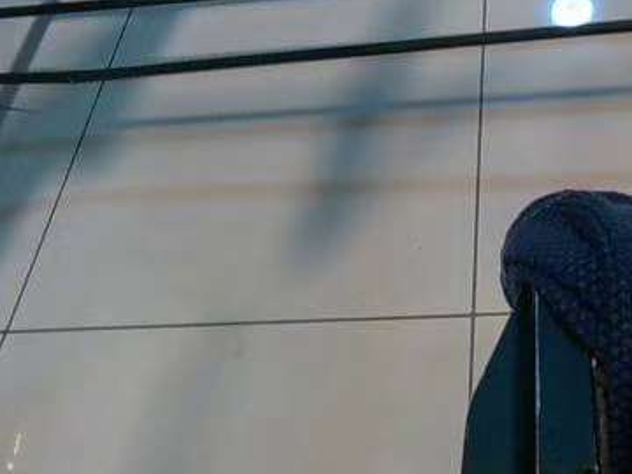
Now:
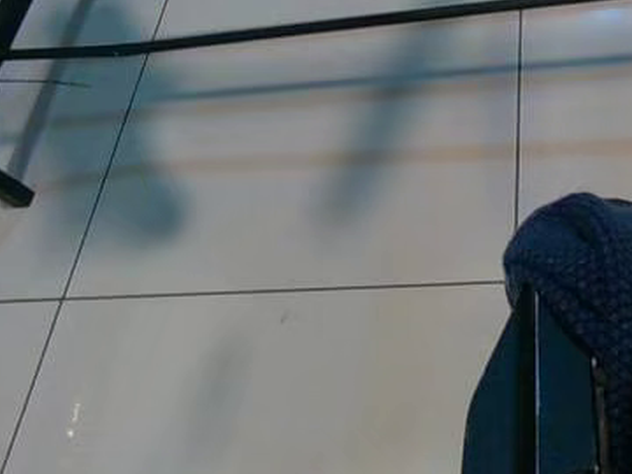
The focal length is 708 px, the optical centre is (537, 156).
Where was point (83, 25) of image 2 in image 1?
[37, 50]
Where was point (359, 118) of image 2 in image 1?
[321, 149]
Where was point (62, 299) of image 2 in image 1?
[5, 331]
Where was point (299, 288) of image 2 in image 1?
[255, 321]
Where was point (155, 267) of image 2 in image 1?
[106, 299]
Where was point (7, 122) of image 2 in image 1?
out of view
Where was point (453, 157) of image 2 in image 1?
[414, 189]
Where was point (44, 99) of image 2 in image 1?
out of view
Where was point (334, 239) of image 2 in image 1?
[292, 271]
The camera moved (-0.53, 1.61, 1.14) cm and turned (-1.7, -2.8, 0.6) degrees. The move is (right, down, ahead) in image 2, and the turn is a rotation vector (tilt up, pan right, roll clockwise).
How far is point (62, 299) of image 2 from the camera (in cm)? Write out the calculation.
In image 1: (5, 331)
Lens distortion: small
Corrected for the turn = (5, 331) rotated by (1.7, 2.8, -0.6) degrees = (62, 308)
Disparity in y = 308 - 299 = 9 px, too small to triangulate
Estimated depth: about 86.3 cm
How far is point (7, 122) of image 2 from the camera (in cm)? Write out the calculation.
In image 1: out of view, so can't triangulate
Estimated depth: about 101.6 cm
